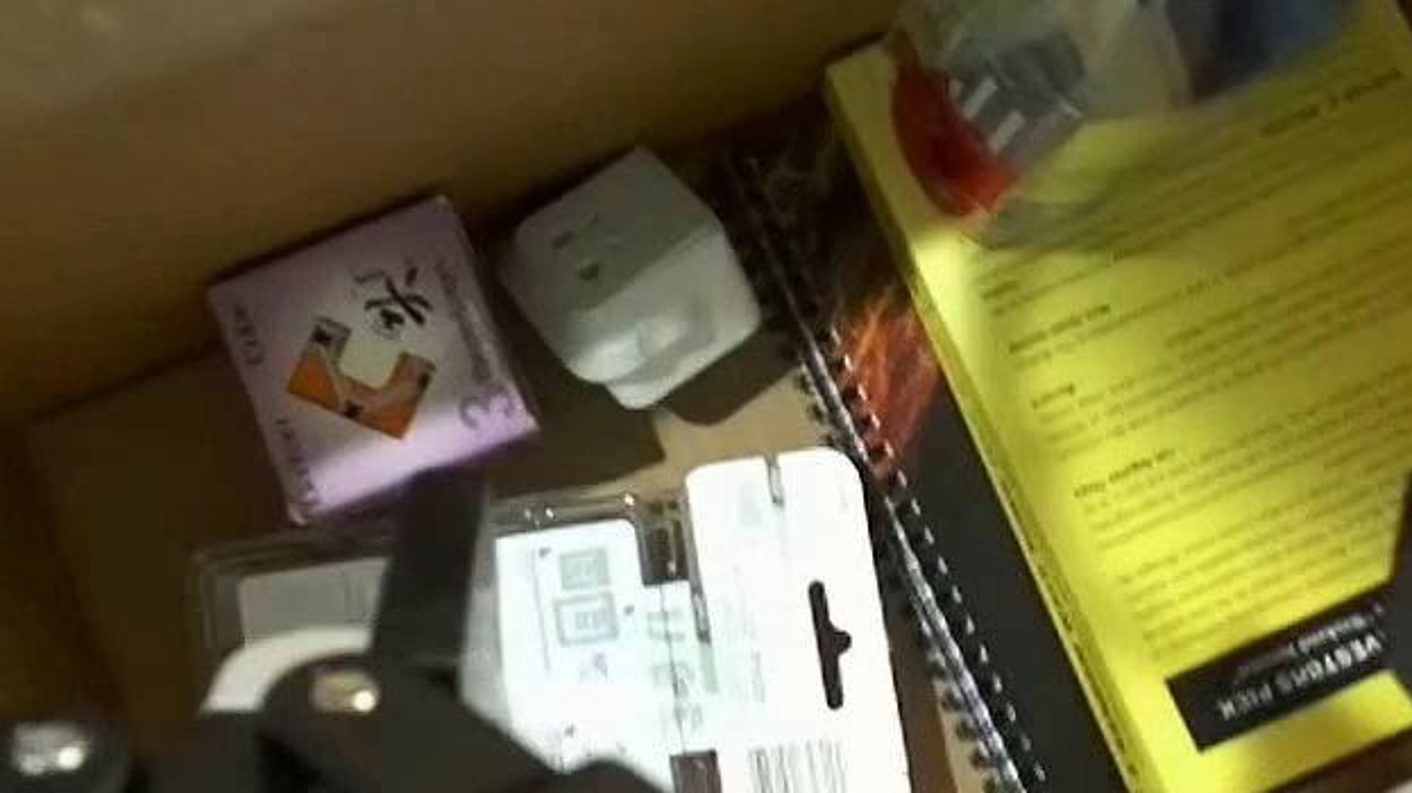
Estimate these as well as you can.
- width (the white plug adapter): 5.0 cm
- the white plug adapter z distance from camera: 40.3 cm
